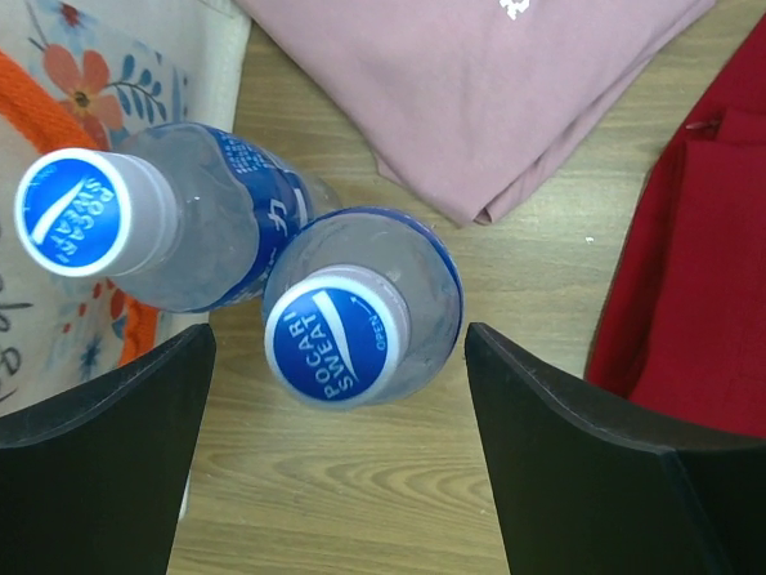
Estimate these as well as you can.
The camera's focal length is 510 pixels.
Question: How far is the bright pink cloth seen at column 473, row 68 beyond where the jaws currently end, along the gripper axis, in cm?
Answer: 18 centimetres.

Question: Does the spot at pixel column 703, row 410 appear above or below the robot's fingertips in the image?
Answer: Below.

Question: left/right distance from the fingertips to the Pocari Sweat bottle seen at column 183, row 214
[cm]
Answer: Left 4 centimetres.

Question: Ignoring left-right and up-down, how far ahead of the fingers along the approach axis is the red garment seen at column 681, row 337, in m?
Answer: 0.06 metres.

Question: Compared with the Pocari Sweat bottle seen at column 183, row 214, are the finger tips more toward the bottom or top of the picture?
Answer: Bottom.

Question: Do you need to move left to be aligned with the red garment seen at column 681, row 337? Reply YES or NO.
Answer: NO.

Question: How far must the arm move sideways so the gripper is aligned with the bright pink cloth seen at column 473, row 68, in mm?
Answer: Right 70 millimetres.

